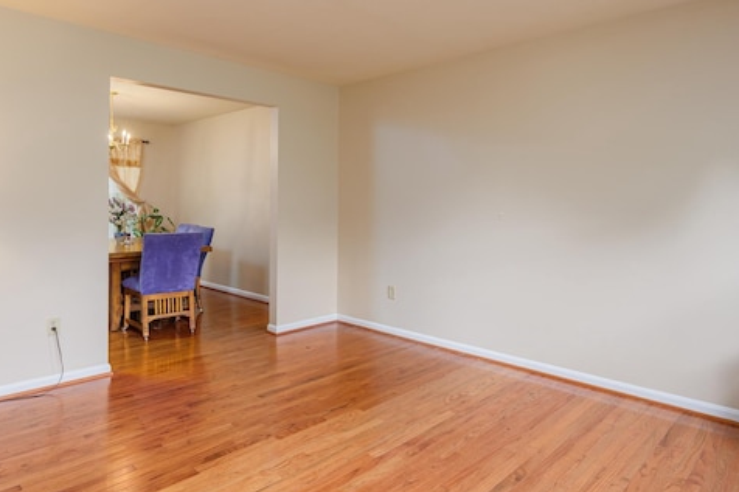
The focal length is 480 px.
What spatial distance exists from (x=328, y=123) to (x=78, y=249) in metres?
2.71

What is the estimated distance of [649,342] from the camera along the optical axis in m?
3.18

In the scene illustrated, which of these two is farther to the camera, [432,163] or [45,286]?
[432,163]

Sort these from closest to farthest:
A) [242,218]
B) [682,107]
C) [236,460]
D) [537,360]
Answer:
[236,460] < [682,107] < [537,360] < [242,218]

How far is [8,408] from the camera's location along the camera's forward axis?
2.77m

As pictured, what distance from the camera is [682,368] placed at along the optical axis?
10.0ft

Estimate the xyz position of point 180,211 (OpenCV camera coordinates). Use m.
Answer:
(-3.03, -0.55, 7.45)

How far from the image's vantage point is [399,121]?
4.51 meters

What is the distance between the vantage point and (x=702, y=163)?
2.95 m

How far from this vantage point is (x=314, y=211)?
16.1 feet

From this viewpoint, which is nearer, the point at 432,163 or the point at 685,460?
the point at 685,460

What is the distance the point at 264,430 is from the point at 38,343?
1.75m

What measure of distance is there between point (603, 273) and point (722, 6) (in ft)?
5.58

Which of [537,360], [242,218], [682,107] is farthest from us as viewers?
[242,218]

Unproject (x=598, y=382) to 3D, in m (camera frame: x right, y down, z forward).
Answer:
(1.57, 0.94, 3.40)

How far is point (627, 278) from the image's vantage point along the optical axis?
10.7 ft

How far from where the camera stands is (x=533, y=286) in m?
3.69

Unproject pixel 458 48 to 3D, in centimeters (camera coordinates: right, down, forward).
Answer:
(69, -155, 380)

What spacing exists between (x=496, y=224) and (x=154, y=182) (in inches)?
217

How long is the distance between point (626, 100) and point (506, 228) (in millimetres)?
1182

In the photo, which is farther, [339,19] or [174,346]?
[174,346]

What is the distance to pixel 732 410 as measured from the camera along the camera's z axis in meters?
2.90

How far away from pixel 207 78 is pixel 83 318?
212 centimetres
